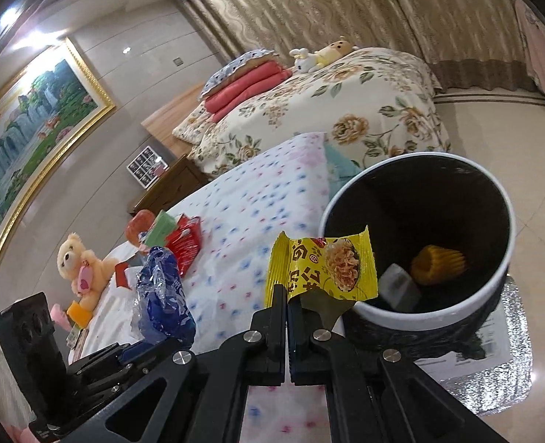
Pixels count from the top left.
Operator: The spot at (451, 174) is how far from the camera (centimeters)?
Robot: Around 19.8 cm.
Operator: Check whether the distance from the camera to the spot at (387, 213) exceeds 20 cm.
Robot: yes
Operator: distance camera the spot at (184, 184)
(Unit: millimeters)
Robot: 1464 mm from the camera.
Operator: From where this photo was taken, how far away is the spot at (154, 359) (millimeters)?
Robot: It's roughly 130 mm from the lens.
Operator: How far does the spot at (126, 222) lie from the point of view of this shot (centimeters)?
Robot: Approximately 152.0 cm.
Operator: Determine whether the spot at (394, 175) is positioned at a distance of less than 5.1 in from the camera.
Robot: no
